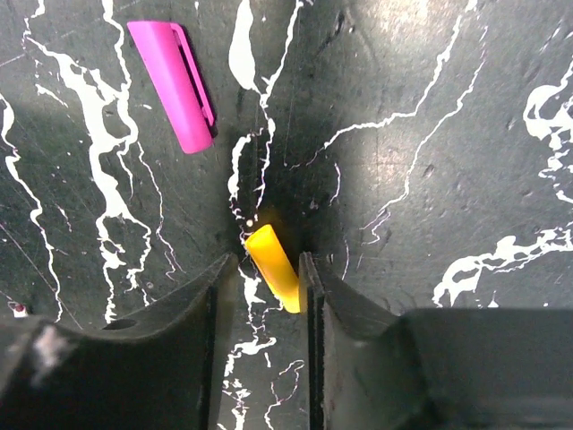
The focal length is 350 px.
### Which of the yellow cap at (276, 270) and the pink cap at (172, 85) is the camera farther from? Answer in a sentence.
My answer is the yellow cap.

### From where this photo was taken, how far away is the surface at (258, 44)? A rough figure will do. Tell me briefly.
111 millimeters.

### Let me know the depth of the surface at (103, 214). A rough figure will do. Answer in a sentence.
I'd say 148 millimeters.

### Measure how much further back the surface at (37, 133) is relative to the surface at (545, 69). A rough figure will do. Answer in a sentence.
Depth difference is 23 millimeters.

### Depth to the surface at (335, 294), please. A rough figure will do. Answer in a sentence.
The camera is 94 millimeters from the surface at (335, 294).

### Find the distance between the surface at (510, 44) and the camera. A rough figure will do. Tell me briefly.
Estimated at 106 millimeters.

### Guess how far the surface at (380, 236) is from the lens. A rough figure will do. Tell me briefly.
Maybe 143 millimeters.

